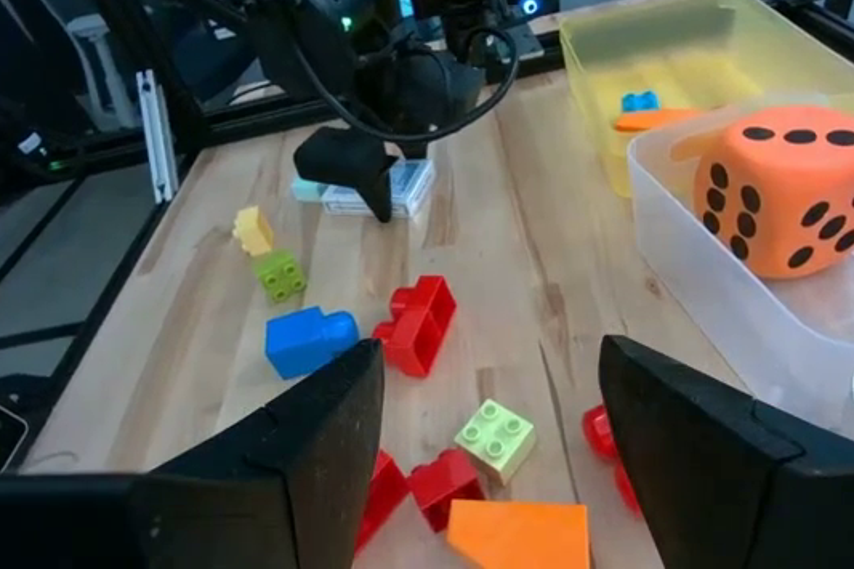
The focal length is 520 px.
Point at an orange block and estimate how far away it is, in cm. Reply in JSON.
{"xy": [511, 536], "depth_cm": 22.9}
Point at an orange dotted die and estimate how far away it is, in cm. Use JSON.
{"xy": [797, 175], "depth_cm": 28.3}
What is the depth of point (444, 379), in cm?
33.6
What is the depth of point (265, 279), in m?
0.411
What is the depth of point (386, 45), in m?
0.375
